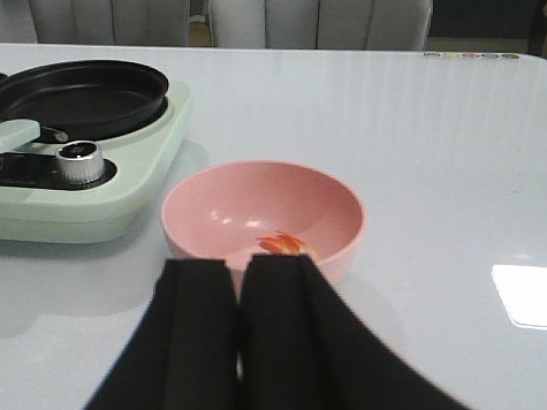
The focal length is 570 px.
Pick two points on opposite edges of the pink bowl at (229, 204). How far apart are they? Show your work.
True size ≈ 12.7 cm
Edges: (164, 229), (364, 217)
Apparent size = √((364 - 164)² + (229 - 217)²) = 200 px
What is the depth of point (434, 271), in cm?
40.1
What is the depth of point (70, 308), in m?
0.372
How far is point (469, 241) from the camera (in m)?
0.432
